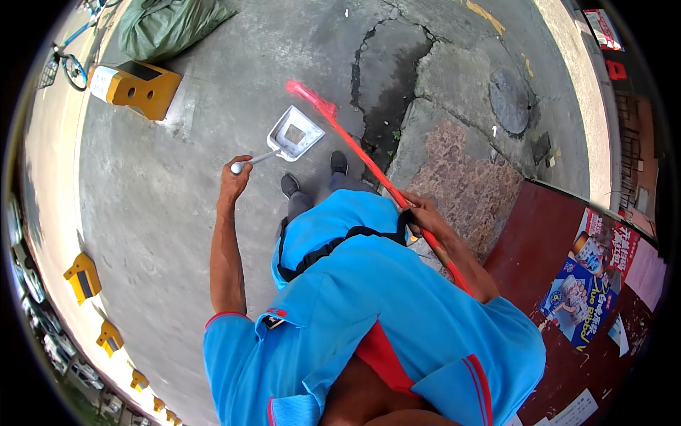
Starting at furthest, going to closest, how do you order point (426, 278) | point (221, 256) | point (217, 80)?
point (217, 80) → point (221, 256) → point (426, 278)

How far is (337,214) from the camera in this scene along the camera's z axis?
1.579ft

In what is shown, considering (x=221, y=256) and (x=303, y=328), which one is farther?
(x=221, y=256)

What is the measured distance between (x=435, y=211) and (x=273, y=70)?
119.4 centimetres

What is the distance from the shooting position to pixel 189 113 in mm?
1077

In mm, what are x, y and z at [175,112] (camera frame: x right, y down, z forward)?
(-1094, -644, 1046)

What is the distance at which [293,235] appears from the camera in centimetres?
50.2

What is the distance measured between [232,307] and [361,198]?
375mm

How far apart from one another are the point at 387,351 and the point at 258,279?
4.832 ft

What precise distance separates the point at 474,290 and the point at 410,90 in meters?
1.272

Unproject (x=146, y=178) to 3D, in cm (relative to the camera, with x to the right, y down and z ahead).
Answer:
(-143.5, -22.1, 113.6)

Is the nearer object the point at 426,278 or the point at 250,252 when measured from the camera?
the point at 426,278

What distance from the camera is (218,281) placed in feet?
1.193

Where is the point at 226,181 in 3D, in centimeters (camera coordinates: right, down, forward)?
(-26.7, -6.4, 46.4)

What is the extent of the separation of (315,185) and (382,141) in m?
0.496

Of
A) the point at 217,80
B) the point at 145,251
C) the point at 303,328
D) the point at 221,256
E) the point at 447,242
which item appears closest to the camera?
the point at 303,328

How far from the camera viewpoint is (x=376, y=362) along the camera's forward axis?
145mm

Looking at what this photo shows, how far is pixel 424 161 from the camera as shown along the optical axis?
125.4 cm

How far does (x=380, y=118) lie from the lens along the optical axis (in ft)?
4.071

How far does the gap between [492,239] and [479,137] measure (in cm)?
85.0

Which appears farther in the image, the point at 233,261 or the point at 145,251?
the point at 145,251

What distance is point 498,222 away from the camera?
145.1cm

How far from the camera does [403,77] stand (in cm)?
117.1
